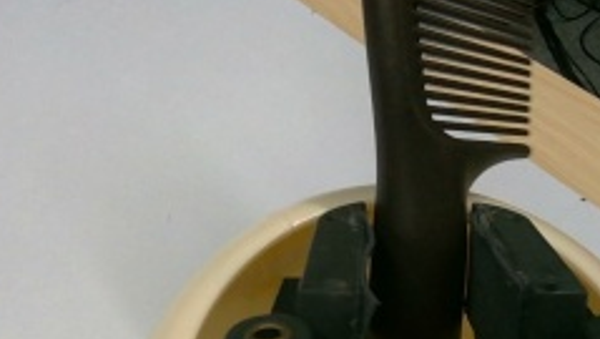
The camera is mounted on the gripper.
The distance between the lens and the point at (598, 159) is 28.0 cm.
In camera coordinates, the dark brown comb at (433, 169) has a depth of 8.1 cm.
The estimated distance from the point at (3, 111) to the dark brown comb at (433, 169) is 26.9 cm.
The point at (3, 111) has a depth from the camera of 29.2 cm.
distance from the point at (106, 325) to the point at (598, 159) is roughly 25.2 cm
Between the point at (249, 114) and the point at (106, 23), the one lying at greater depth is the point at (106, 23).
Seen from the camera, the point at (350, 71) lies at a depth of 30.7 cm.
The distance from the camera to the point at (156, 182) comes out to 25.5 cm.
